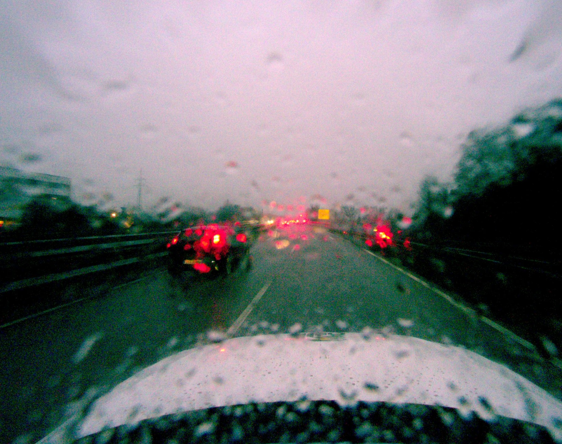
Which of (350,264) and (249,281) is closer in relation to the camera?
(249,281)

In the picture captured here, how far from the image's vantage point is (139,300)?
22.5 ft

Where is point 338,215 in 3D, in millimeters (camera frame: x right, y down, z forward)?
(13667, -1562, 68340)

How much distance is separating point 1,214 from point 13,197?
485 centimetres

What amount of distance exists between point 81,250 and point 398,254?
11.1 meters

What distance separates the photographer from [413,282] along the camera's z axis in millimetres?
6995

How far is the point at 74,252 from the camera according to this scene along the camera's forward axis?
29.1 feet

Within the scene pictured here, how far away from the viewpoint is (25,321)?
5261mm

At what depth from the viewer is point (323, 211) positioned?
68.9 meters

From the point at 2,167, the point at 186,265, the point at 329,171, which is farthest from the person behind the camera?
the point at 2,167

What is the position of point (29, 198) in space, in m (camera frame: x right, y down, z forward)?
(-64.53, -6.11, 86.20)

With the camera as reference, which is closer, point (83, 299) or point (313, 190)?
point (83, 299)

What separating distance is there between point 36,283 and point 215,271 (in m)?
4.89

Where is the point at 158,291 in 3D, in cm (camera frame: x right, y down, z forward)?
(-267, 154, 705)

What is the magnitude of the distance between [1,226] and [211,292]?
1144 inches

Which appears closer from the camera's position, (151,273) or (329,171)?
(151,273)

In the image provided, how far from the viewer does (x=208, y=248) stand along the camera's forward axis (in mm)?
7497

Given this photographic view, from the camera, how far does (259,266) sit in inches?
407

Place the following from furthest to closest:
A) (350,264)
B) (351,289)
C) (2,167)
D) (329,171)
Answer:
(2,167) → (329,171) → (350,264) → (351,289)

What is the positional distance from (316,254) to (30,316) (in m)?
64.6

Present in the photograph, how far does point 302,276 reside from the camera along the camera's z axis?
801 centimetres

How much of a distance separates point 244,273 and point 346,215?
6124 cm

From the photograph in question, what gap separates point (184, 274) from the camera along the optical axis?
281 inches
